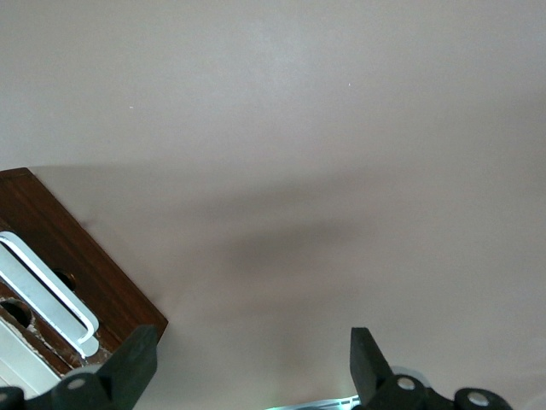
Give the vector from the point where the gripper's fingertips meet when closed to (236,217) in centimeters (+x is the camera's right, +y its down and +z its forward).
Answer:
(-5.3, -4.0, 39.2)

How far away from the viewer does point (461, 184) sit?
54.2 cm

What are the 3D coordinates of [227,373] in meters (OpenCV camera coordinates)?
(-0.095, 0.323, 0.650)

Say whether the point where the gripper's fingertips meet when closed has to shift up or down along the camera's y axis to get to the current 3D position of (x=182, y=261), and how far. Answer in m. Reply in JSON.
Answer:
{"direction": "down", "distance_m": 0.039}

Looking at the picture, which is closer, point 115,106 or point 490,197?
point 115,106

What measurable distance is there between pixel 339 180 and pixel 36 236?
0.453 meters

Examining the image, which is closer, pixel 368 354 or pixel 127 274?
pixel 368 354

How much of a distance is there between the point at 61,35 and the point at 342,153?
44.7cm

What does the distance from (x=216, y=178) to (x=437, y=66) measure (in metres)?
0.376

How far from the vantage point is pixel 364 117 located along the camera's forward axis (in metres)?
0.510

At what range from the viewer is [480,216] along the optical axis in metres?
0.558

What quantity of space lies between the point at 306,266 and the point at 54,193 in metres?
0.439

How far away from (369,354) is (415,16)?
506 mm

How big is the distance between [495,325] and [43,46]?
0.892 m

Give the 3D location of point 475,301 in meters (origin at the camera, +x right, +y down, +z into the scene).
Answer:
(0.369, 0.168, 0.606)

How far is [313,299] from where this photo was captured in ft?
1.976

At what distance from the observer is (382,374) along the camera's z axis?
0.112 meters

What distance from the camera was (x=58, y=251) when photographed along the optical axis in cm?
47.8

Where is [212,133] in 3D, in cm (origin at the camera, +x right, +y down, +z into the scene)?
(-9.8, -11.8, 51.5)

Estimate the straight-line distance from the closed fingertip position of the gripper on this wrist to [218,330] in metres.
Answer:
0.499

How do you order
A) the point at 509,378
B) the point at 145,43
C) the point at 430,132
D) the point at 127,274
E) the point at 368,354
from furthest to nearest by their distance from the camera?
the point at 509,378 > the point at 127,274 > the point at 430,132 > the point at 145,43 > the point at 368,354

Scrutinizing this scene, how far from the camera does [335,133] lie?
517 millimetres

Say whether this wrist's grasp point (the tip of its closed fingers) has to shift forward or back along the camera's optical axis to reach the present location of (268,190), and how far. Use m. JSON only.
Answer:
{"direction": "forward", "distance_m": 0.379}

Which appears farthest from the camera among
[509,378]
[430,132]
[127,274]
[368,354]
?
[509,378]

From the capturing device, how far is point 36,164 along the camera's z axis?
1.729 ft

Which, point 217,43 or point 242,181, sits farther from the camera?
point 242,181

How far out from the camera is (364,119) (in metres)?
0.511
